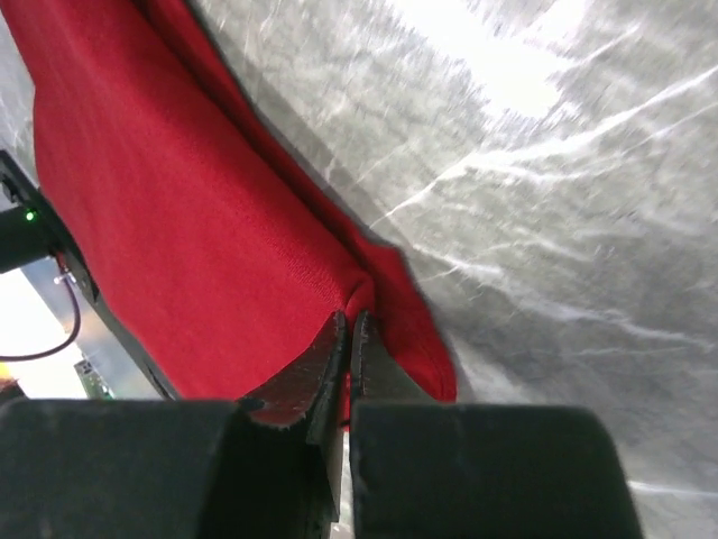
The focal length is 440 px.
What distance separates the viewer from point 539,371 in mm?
134

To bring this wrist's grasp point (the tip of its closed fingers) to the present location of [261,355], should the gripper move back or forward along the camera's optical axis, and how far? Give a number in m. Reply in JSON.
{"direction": "forward", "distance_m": 0.060}

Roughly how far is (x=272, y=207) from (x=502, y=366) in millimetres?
96

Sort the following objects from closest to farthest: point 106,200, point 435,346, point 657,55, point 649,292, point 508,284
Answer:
point 657,55, point 649,292, point 508,284, point 435,346, point 106,200

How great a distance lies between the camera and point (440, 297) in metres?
0.147

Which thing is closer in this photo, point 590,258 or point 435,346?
point 590,258

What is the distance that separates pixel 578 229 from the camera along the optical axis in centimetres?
10.6

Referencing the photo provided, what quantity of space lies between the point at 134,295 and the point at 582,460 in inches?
12.13

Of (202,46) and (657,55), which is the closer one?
(657,55)

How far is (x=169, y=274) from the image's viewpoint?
0.783 feet

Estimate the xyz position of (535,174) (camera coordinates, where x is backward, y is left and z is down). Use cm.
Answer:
(-10.7, -4.1, -2.3)

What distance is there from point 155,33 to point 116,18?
15 mm

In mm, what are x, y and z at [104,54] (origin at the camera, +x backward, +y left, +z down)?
(-170, 103, -83)

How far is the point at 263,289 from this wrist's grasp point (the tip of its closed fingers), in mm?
49

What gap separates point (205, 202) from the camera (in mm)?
175

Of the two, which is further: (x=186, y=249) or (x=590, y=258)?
(x=186, y=249)

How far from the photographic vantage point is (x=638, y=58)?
0.275ft

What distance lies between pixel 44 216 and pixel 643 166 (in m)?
0.560

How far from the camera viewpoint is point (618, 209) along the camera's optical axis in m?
0.098

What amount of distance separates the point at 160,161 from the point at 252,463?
169 millimetres

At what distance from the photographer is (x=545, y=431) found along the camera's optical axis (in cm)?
3.2

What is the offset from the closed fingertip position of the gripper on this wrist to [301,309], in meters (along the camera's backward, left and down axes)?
(-0.018, 0.020, -0.003)

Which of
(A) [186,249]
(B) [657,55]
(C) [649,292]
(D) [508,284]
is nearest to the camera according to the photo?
(B) [657,55]

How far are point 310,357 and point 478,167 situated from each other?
6.5 centimetres

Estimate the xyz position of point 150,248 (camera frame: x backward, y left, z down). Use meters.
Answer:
(-0.241, 0.119, -0.010)

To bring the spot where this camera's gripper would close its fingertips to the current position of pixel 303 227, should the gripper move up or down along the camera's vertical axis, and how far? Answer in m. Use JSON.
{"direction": "up", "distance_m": 0.033}

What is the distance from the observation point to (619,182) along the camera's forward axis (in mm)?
96
